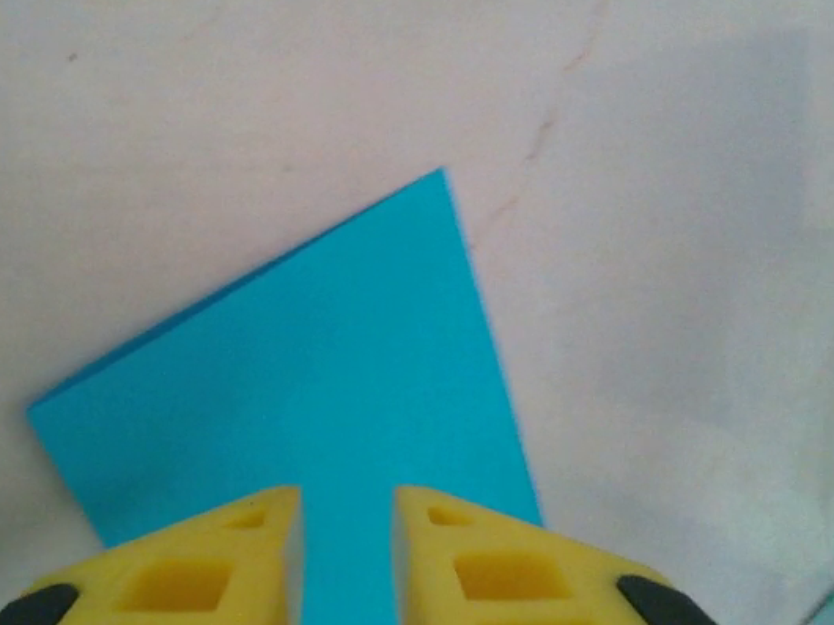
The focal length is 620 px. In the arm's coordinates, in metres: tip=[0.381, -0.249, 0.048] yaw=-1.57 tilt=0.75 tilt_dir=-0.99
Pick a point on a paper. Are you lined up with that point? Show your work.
Paper: at (337, 373)
Spot straight below the gripper: (250, 464)
Offset right in the image ≈ 0.020 m
Offset up in the image ≈ 0.015 m
Image right, in the arm's axes = (cos(yaw), sin(yaw)) = (cos(-1.57), sin(-1.57)) = (0.001, -1.000)
Image up, in the arm's axes = (-sin(yaw), cos(yaw)) = (1.000, 0.001)
Move = offset right * image right + offset up * image up = 0.020 * (0.001, -1.000) + 0.015 * (1.000, 0.001) = (0.015, -0.020) m
New position = tip + move = (0.381, -0.249) + (0.015, -0.020) = (0.396, -0.269) m
Length of the move = sqrt(0.015^2 + (-0.020)^2) = 0.025 m
Lined up (within 0.02 m)? 0.025 >= 0.02, so no
